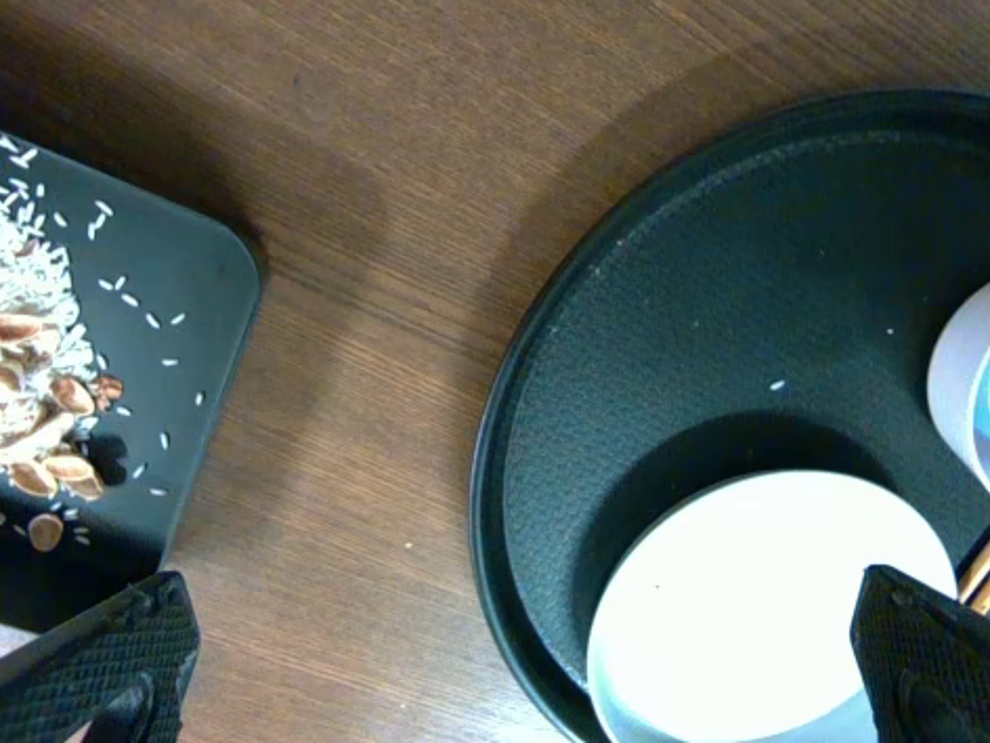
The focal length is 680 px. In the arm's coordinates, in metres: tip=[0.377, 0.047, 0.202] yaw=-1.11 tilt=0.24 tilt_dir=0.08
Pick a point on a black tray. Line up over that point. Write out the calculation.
Black tray: at (783, 267)
Spot straight below the gripper: (486, 330)
Error right in the picture ~ 0.133 m
Error up in the picture ~ 0.029 m
Picture right, in the arm's axes = (cos(yaw), sin(yaw)) = (cos(-1.11), sin(-1.11)) = (0.445, -0.896)
Picture up, in the arm's axes = (-sin(yaw), cos(yaw)) = (0.896, 0.445)
Move = error right * picture right + error up * picture up = 0.133 * (0.445, -0.896) + 0.029 * (0.896, 0.445) = (0.085, -0.106) m
Target = tip + move = (0.377, 0.047) + (0.085, -0.106) = (0.462, -0.059) m
Distance to move = sqrt(0.085**2 + (-0.106)**2) = 0.136 m
Lined up already (within 0.02 m)? 0.136 >= 0.02, so no
